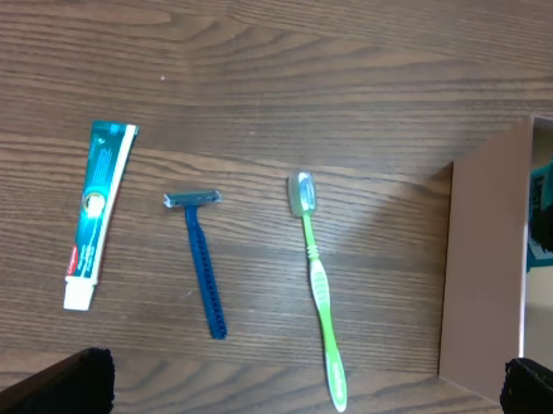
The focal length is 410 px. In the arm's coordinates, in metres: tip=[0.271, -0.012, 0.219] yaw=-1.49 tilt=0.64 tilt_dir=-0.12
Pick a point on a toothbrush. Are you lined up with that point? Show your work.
Toothbrush: pixel (300, 181)
Spot straight below the gripper: (260, 318)
Error right in the picture ≈ 0.027 m
Error up in the picture ≈ 0.105 m
Picture right, in the arm's axes = (cos(yaw), sin(yaw)) = (cos(-1.49), sin(-1.49)) = (0.081, -0.997)
Picture up, in the arm's axes = (-sin(yaw), cos(yaw)) = (0.997, 0.081)
Move = error right × picture right + error up × picture up = 0.027 × (0.081, -0.997) + 0.105 × (0.997, 0.081) = (0.107, -0.018) m
New position = tip + move = (0.271, -0.012) + (0.107, -0.018) = (0.378, -0.030) m
Length of the move = √(0.107² + (-0.018)²) = 0.109 m
Lined up (within 0.02 m)? 0.109 ≥ 0.02, so no
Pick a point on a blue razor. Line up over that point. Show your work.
Blue razor: pixel (188, 200)
Spot straight below the gripper: (260, 318)
Error right in the picture ≈ -0.057 m
Error up in the picture ≈ 0.088 m
Picture right, in the arm's axes = (cos(yaw), sin(yaw)) = (cos(-1.49), sin(-1.49)) = (0.081, -0.997)
Picture up, in the arm's axes = (-sin(yaw), cos(yaw)) = (0.997, 0.081)
Move = error right × picture right + error up × picture up = -0.057 × (0.081, -0.997) + 0.088 × (0.997, 0.081) = (0.083, 0.064) m
New position = tip + move = (0.271, -0.012) + (0.083, 0.064) = (0.354, 0.052) m
Length of the move = √(0.083² + 0.064²) = 0.105 m
Lined up before moving (within 0.02 m)? 0.105 ≥ 0.02, so no
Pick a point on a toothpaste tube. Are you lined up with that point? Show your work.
Toothpaste tube: pixel (112, 134)
Spot straight below the gripper: (260, 318)
Error right in the picture ≈ -0.118 m
Error up in the picture ≈ 0.139 m
Picture right, in the arm's axes = (cos(yaw), sin(yaw)) = (cos(-1.49), sin(-1.49)) = (0.081, -0.997)
Picture up, in the arm's axes = (-sin(yaw), cos(yaw)) = (0.997, 0.081)
Move = error right × picture right + error up × picture up = -0.118 × (0.081, -0.997) + 0.139 × (0.997, 0.081) = (0.129, 0.129) m
New position = tip + move = (0.271, -0.012) + (0.129, 0.129) = (0.400, 0.117) m
Length of the move = √(0.129² + 0.129²) = 0.182 m
Lined up (within 0.02 m)? 0.182 ≥ 0.02, so no
